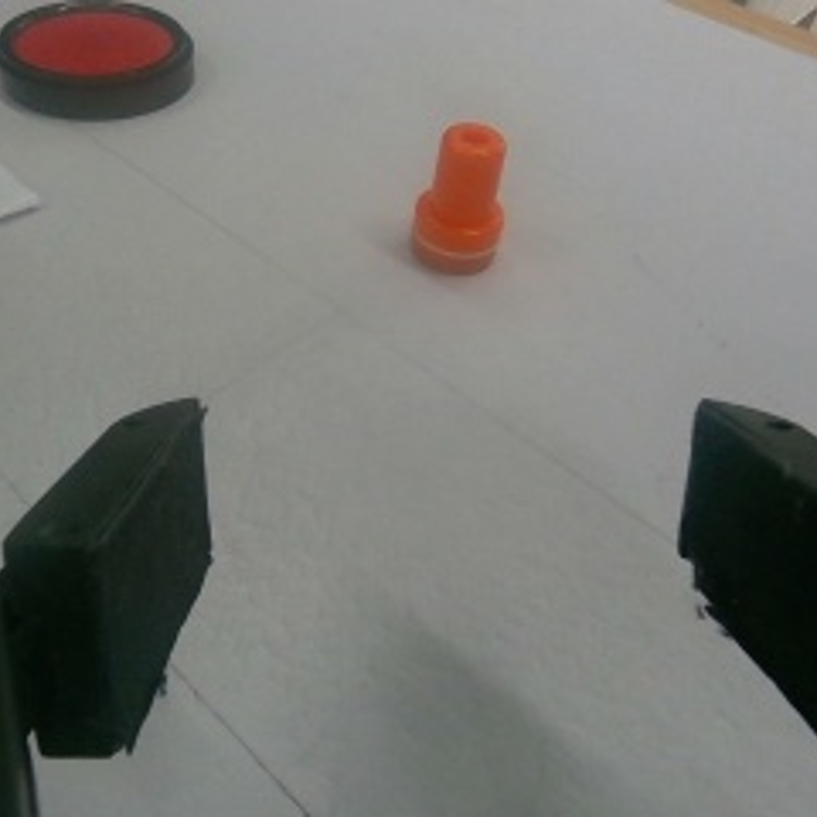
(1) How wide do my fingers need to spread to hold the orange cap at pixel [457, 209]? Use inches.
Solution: 0.8 inches
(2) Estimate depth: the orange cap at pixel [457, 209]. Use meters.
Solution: 0.205 meters
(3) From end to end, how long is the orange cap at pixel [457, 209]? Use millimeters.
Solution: 40 millimeters
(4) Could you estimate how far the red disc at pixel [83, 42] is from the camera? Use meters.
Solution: 0.266 meters
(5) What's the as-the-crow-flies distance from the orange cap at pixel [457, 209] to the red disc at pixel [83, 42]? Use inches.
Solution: 6.4 inches
